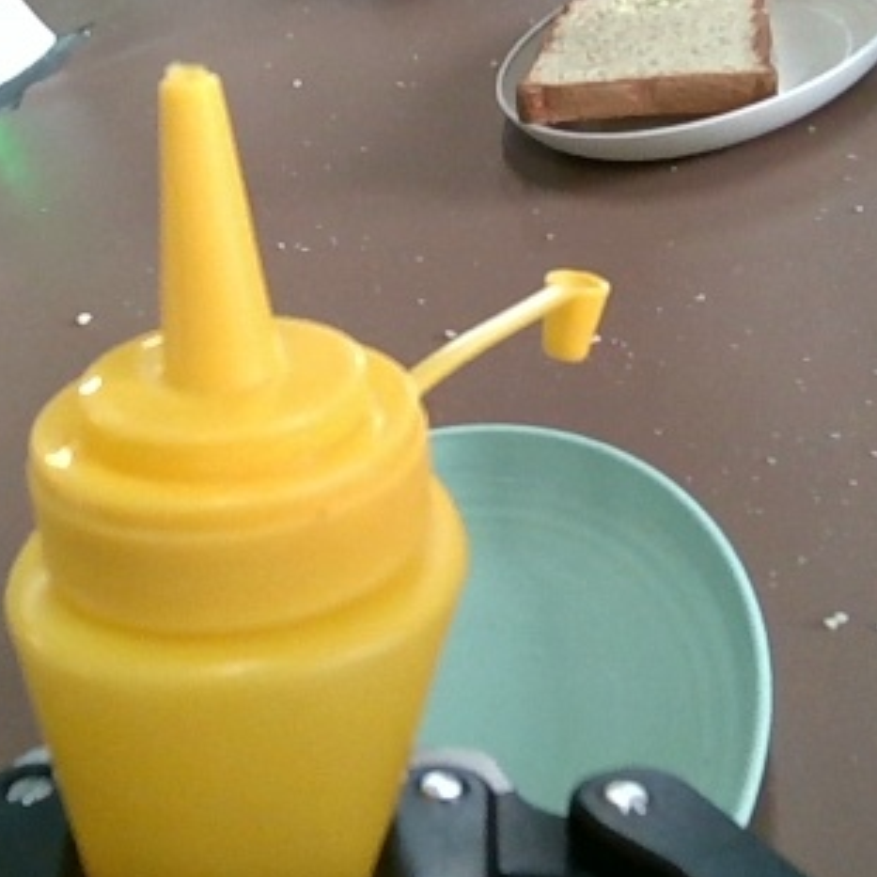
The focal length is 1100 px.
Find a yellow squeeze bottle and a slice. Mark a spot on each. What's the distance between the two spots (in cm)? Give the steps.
Yellow squeeze bottle: pixel (238, 573), depth ≈ 8.7 cm
Slice: pixel (658, 46), depth ≈ 51.9 cm
Gap across the image ≈ 20.9 cm
Depth gap = 51.9 - 8.7 = 43.2 cm
Straight-line distance = √(gap across the image² + depth gap²) = √(20.9² + 43.2²) = 48.0 cm
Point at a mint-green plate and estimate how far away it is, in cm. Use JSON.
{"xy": [607, 638], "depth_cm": 30.2}
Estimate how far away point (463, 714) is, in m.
0.303
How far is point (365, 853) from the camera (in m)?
0.098
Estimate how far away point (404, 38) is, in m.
0.744
